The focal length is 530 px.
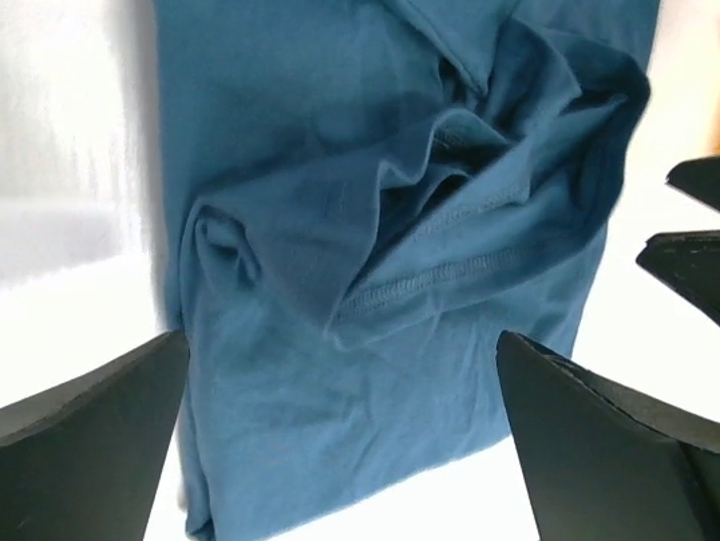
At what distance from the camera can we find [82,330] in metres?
0.17

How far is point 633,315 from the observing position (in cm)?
39.1

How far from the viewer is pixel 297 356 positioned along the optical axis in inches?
8.07

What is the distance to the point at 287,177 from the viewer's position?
17.2cm

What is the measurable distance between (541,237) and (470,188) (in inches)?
2.60

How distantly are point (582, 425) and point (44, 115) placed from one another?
0.15 meters

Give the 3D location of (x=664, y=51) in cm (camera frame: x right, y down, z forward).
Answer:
(16.7, -12.0, 29.2)

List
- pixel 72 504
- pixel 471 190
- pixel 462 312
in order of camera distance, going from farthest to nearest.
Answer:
pixel 462 312 > pixel 471 190 > pixel 72 504

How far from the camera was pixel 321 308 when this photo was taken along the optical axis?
0.17m

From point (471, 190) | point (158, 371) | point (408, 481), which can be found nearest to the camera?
point (158, 371)

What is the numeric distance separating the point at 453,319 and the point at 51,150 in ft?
0.58

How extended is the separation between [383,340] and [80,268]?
0.398ft

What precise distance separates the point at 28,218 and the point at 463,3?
0.16m

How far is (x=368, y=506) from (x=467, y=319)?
0.415ft

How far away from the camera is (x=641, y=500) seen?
7.7 cm

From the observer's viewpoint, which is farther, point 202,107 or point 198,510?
point 198,510

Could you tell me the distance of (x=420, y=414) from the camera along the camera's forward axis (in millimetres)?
259

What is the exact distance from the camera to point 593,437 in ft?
0.30

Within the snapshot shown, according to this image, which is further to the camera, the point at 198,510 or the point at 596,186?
the point at 596,186

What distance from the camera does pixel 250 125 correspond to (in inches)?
6.58

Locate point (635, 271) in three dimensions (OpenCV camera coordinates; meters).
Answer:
(0.190, 0.001, 0.366)

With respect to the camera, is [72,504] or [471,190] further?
[471,190]

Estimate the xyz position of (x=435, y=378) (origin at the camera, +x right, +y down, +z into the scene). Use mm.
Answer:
(37, 52, 255)
